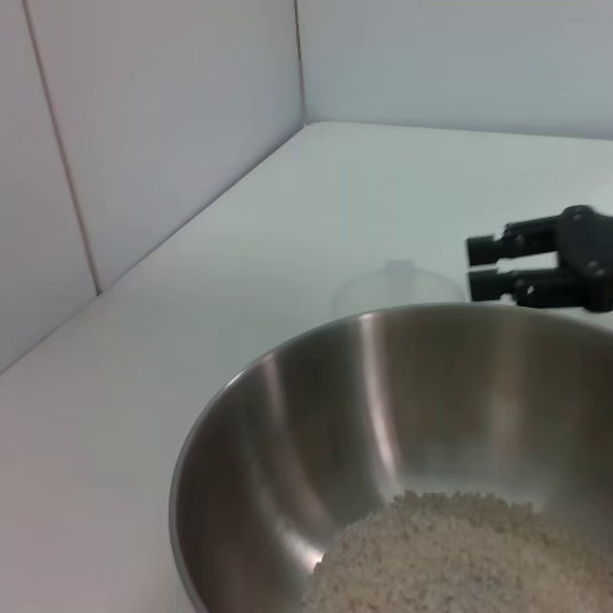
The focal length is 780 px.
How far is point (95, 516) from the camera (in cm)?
40.8
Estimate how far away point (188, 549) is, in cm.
28.7
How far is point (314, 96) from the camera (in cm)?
88.6
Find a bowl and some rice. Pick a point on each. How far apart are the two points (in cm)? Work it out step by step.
Bowl: pixel (549, 411), depth ≈ 39.2 cm
Rice: pixel (436, 552), depth ≈ 36.9 cm
Difference across the image ≈ 8.7 cm
Depth difference = 39.2 − 36.9 = 2.3 cm
Distance = √(difference across the image² + depth difference²) = √(8.7² + 2.3²) = 9.0 cm
